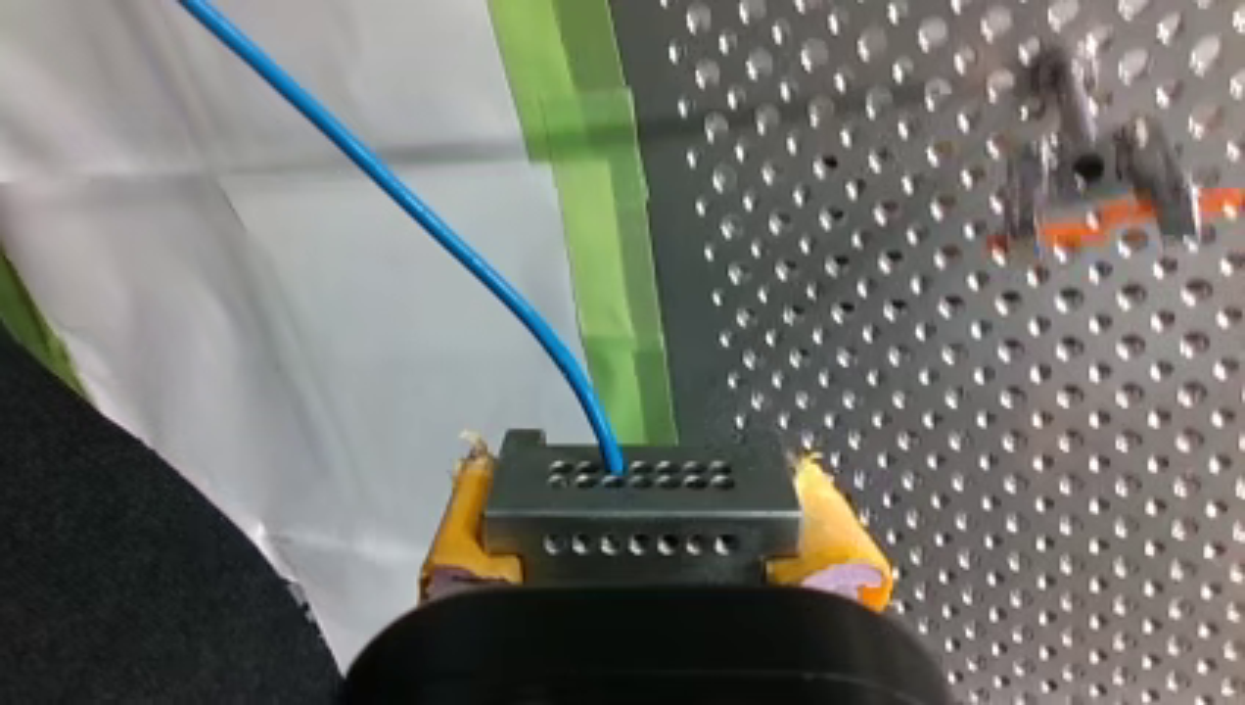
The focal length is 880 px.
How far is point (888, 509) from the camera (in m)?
0.390
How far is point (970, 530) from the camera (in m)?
0.381
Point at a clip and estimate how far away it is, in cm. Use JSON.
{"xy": [1161, 180], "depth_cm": 15.9}
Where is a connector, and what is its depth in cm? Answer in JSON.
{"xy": [641, 515], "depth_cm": 11.1}
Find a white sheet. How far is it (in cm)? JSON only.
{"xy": [268, 336], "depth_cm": 50.4}
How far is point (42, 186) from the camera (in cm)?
51.1
